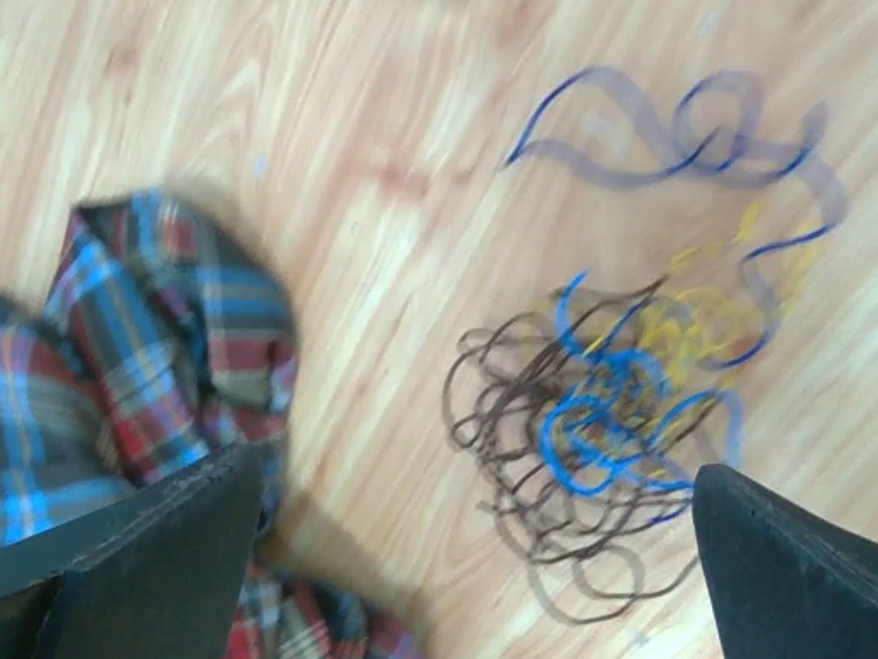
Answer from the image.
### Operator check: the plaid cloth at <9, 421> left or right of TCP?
left

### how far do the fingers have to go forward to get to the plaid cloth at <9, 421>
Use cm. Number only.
11.5

